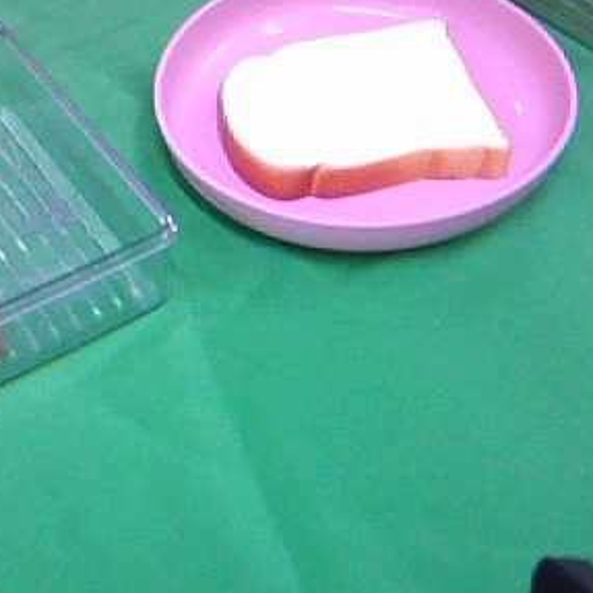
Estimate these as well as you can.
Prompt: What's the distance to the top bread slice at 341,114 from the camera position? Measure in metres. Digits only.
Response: 0.506

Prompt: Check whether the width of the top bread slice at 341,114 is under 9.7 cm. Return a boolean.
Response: False

